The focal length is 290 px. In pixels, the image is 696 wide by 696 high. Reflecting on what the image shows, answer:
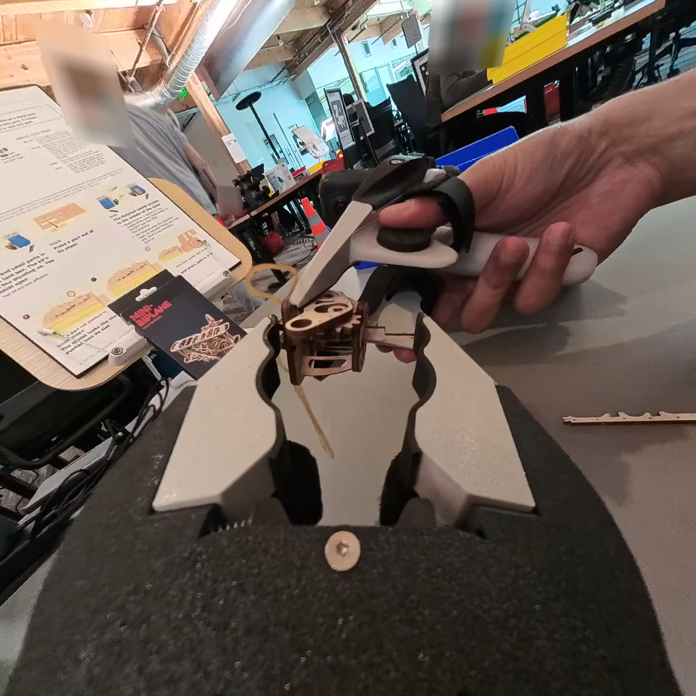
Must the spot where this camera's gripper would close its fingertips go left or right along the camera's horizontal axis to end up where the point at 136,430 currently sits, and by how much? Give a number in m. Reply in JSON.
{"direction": "left", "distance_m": 0.342}

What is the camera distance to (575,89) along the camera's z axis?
6.010ft

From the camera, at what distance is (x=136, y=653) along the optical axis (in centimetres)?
3.9

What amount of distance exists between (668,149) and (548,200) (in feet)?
0.20

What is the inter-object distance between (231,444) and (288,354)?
65 millimetres

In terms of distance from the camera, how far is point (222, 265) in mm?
497

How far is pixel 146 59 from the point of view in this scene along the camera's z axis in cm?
431.9

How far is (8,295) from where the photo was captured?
0.37m

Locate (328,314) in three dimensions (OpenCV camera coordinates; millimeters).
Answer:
(-8, -14, 119)

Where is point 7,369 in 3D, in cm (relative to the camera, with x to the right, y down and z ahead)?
(-133.8, 8.5, 114.6)

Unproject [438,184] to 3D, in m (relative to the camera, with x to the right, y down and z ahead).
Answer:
(0.043, -0.077, 0.138)

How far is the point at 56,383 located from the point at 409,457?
0.47 m

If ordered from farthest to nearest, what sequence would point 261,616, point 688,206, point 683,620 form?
point 688,206 → point 683,620 → point 261,616

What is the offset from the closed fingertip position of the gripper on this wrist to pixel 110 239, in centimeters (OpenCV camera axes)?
(-35.9, -15.0, 28.9)

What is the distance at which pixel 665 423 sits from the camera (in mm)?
167

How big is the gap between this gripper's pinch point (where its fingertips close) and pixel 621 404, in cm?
18.3

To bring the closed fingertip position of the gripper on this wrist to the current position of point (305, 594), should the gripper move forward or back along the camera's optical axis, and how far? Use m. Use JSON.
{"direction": "back", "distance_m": 0.108}

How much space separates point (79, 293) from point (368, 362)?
409mm

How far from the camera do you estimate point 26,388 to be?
1.19 m

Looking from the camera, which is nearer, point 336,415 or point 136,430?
point 336,415

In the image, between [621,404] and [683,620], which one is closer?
[683,620]

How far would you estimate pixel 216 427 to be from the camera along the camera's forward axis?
7.7 cm

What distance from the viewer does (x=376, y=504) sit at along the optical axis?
8.17 inches

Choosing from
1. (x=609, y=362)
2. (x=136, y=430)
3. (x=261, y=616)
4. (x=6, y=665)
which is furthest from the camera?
(x=136, y=430)

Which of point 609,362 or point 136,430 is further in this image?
point 136,430

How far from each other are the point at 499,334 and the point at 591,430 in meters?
0.12

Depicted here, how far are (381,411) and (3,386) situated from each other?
1.65 m
